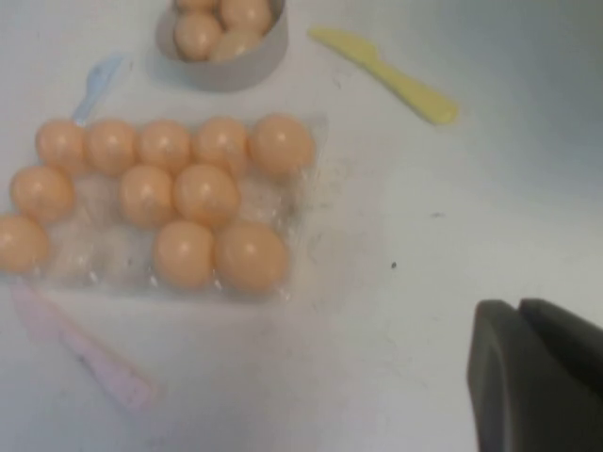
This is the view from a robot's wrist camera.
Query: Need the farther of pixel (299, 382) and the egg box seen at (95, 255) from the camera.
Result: the egg box seen at (95, 255)
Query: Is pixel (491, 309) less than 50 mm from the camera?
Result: nope
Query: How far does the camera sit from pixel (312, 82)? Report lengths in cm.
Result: 48.7 cm
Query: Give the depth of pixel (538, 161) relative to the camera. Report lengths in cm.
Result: 38.2 cm
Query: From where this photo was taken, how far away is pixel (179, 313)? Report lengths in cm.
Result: 39.7 cm
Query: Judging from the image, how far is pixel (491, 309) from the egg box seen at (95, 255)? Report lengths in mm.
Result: 375 mm
